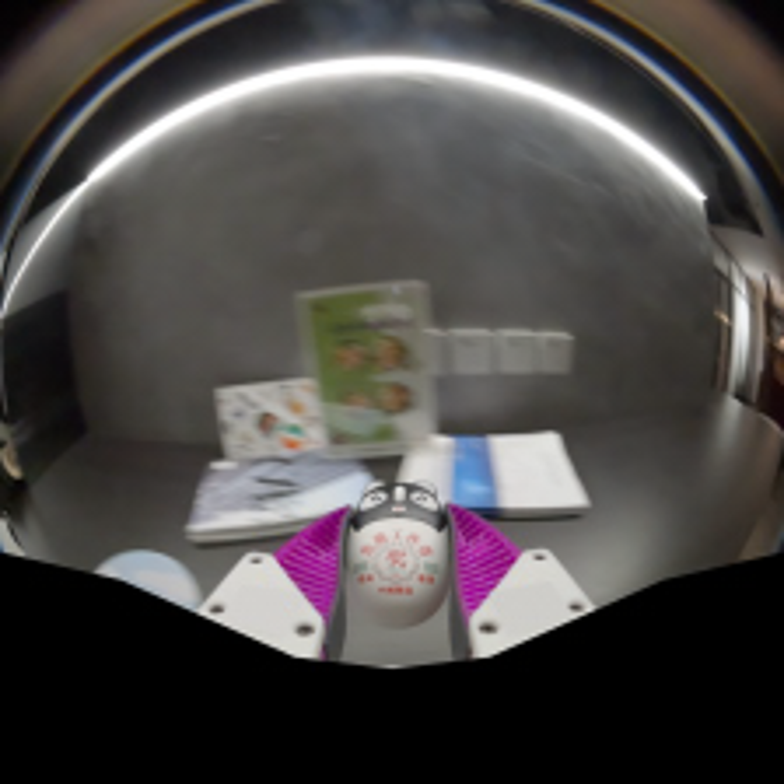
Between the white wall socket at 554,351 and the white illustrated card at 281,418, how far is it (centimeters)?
Approximately 60 cm.
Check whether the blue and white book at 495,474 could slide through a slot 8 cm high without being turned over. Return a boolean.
True
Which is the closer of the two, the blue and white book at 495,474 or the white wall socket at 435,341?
The blue and white book.
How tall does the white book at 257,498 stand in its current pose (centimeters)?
Approximately 2 cm.
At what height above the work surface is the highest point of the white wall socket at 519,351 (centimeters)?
Approximately 23 cm.
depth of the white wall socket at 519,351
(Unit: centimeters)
Approximately 61 cm.
